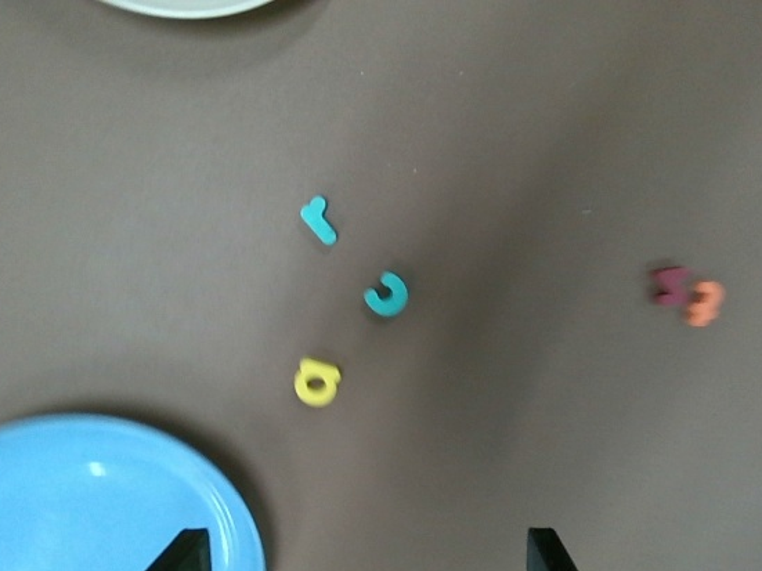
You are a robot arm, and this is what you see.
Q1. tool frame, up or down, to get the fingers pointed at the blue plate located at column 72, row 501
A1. Down.

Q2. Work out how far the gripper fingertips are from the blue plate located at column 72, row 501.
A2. Around 23.0 cm.

